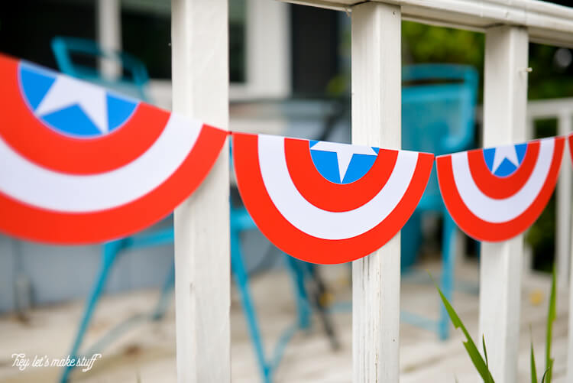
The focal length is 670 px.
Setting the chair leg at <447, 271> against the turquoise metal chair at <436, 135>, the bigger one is the turquoise metal chair.
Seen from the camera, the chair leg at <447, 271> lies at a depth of 1.9 m.
